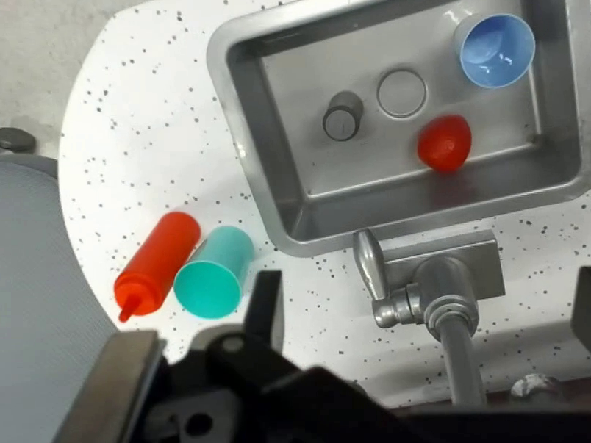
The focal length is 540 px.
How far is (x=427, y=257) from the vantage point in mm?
406

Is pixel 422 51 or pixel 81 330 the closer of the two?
pixel 422 51

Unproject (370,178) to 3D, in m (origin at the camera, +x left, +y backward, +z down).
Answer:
(-0.067, -0.478, -0.039)

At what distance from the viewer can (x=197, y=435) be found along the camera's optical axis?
11.5cm

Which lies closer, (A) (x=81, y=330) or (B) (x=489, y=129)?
(B) (x=489, y=129)

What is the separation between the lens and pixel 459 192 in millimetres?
411

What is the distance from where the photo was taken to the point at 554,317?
0.426 meters

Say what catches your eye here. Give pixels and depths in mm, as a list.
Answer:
- white speckled countertop [127, 102]: 412 mm
- grey sink [584, 109]: 342 mm
- red ball [445, 143]: 416 mm
- blue cup [497, 51]: 368 mm
- small grey cylinder [345, 115]: 405 mm
- red bottle [159, 261]: 398 mm

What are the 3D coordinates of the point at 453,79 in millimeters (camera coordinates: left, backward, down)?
(-129, -434, -116)

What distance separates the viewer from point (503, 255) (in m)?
0.411

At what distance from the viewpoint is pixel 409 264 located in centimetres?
41.0

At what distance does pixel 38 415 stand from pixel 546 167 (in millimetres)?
636

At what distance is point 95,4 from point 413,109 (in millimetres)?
725

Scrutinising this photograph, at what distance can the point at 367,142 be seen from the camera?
0.466m

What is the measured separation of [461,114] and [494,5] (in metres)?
0.087

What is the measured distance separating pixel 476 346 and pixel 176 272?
259 mm

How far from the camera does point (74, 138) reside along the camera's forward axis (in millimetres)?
430

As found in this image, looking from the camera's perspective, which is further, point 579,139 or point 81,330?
point 81,330
